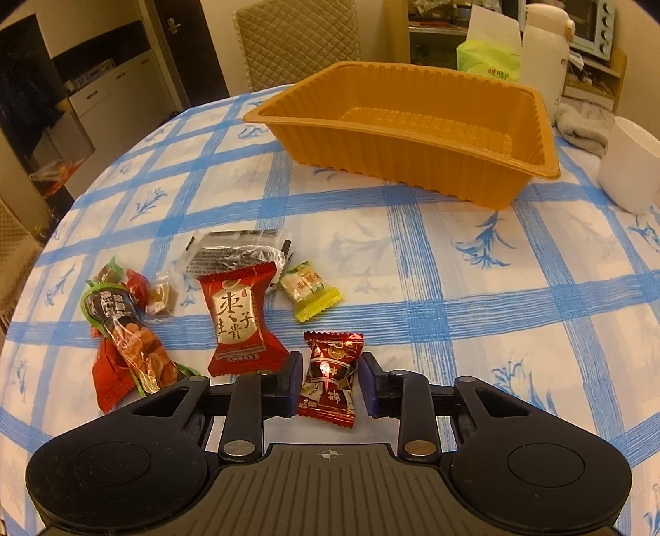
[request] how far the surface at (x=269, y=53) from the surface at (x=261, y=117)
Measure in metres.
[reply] 0.932
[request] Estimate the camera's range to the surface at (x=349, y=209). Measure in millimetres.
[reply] 251
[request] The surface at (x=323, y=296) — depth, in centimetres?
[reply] 19.7
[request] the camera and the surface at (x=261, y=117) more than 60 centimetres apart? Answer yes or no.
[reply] no
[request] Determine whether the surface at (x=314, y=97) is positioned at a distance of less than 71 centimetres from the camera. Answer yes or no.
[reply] yes
